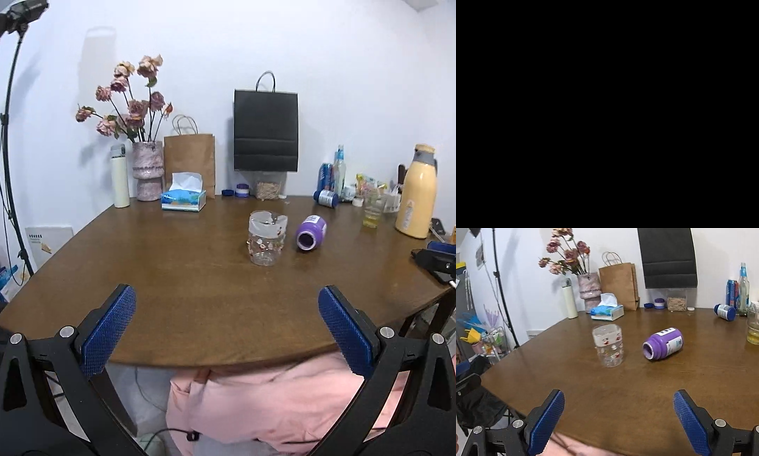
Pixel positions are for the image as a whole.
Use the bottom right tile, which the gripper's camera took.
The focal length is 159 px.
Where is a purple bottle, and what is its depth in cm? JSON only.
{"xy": [663, 343], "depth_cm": 35.4}
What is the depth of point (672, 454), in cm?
17.0
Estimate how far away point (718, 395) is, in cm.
24.4
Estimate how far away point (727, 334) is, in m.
0.451
